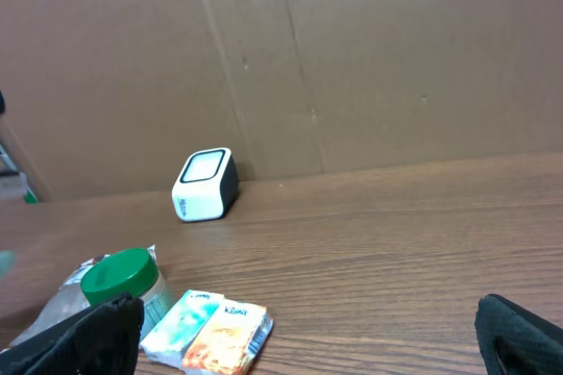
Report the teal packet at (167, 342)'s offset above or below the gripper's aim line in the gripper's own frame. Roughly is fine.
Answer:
Down: 19 centimeters
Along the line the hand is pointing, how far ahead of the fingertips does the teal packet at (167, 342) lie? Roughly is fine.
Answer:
15 centimeters
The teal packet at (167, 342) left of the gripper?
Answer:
Yes
